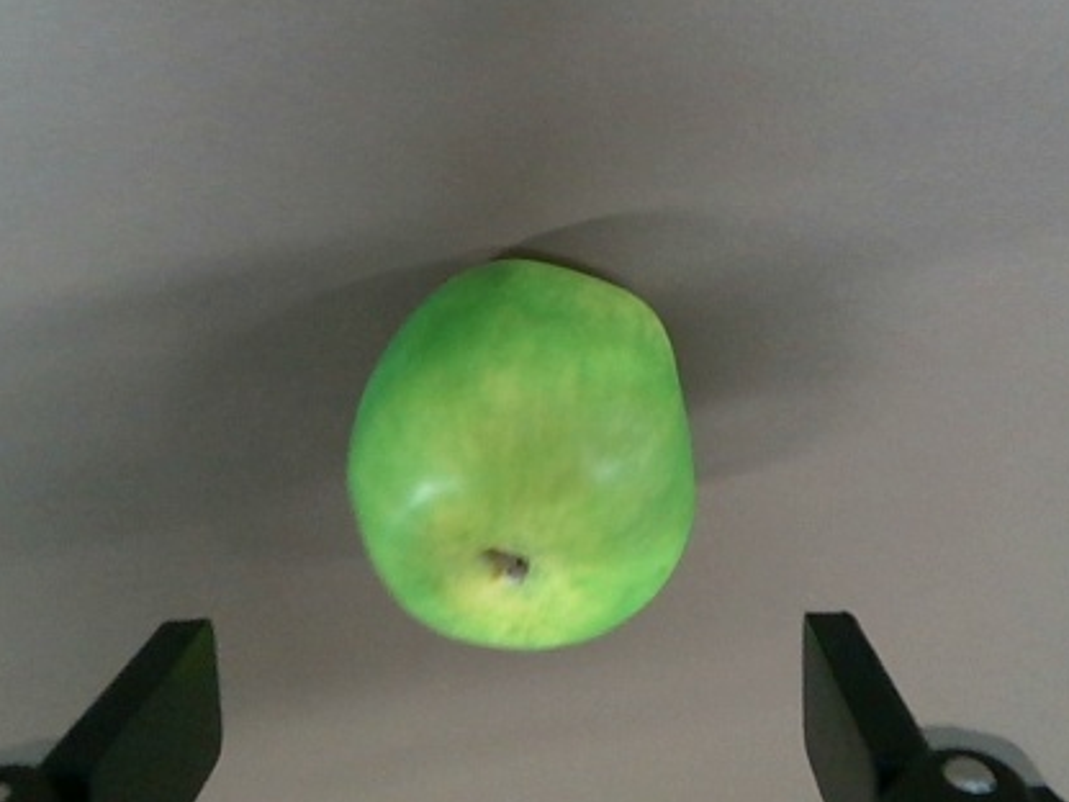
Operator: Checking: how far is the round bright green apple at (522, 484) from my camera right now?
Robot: 19.8 centimetres
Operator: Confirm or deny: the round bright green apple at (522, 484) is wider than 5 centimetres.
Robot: yes
